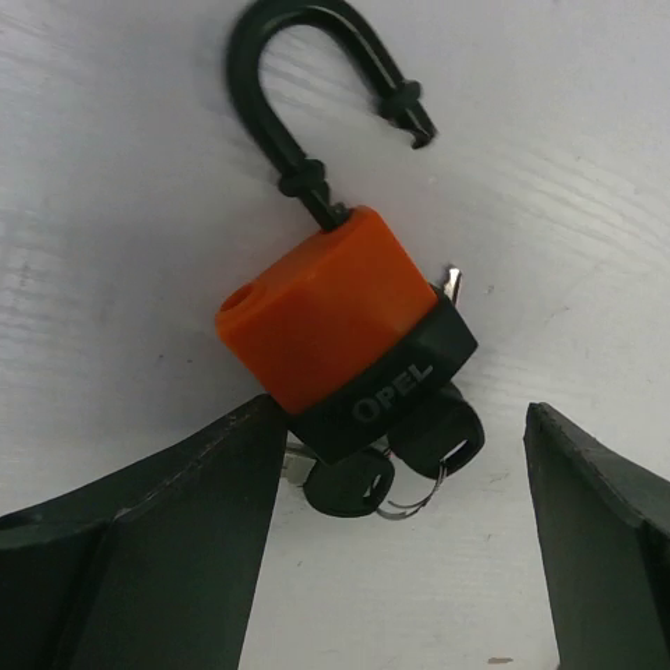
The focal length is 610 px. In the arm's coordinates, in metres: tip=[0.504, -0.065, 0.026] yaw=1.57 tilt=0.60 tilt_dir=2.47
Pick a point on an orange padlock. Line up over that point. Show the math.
Orange padlock: at (324, 307)
Spot straight below the gripper: (403, 411)
Offset right in the picture ≈ -0.019 m
Offset up in the picture ≈ 0.033 m
Picture right, in the arm's axes = (cos(yaw), sin(yaw)) = (cos(1.57), sin(1.57)) = (0.001, 1.000)
Picture up, in the arm's axes = (-sin(yaw), cos(yaw)) = (-1.000, 0.001)
Move = offset right × picture right + offset up × picture up = -0.019 × (0.001, 1.000) + 0.033 × (-1.000, 0.001) = (-0.033, -0.019) m
Target = tip + move = (0.504, -0.065) + (-0.033, -0.019) = (0.471, -0.084) m
Distance to move = √((-0.033)² + (-0.019)²) = 0.038 m
Lined up before moving (within 0.02 m)? 0.038 ≥ 0.02, so no
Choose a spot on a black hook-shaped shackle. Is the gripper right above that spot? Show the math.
Black hook-shaped shackle: at (268, 112)
Spot straight below the gripper: (403, 411)
Offset right in the picture ≈ -0.024 m
Offset up in the picture ≈ 0.070 m
Picture right, in the arm's axes = (cos(yaw), sin(yaw)) = (cos(1.57), sin(1.57)) = (0.001, 1.000)
Picture up, in the arm's axes = (-sin(yaw), cos(yaw)) = (-1.000, 0.001)
Move = offset right × picture right + offset up × picture up = -0.024 × (0.001, 1.000) + 0.070 × (-1.000, 0.001) = (-0.070, -0.024) m
Target = tip + move = (0.504, -0.065) + (-0.070, -0.024) = (0.434, -0.089) m
Distance to move = √((-0.070)² + (-0.024)²) = 0.074 m
Lined up (within 0.02 m)? 0.074 ≥ 0.02, so no
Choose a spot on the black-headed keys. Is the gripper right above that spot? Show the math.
Black-headed keys: at (359, 482)
Spot straight below the gripper: (403, 411)
Offset right in the picture ≈ -0.011 m
Offset up in the picture ≈ -0.020 m
Picture right, in the arm's axes = (cos(yaw), sin(yaw)) = (cos(1.57), sin(1.57)) = (0.001, 1.000)
Picture up, in the arm's axes = (-sin(yaw), cos(yaw)) = (-1.000, 0.001)
Move = offset right × picture right + offset up × picture up = -0.011 × (0.001, 1.000) + (-0.020) × (-1.000, 0.001) = (0.020, -0.011) m
Target = tip + move = (0.504, -0.065) + (0.020, -0.011) = (0.524, -0.076) m
Distance to move = √(0.020² + (-0.011)²) = 0.023 m
Lined up (within 0.02 m)? 0.023 ≥ 0.02, so no
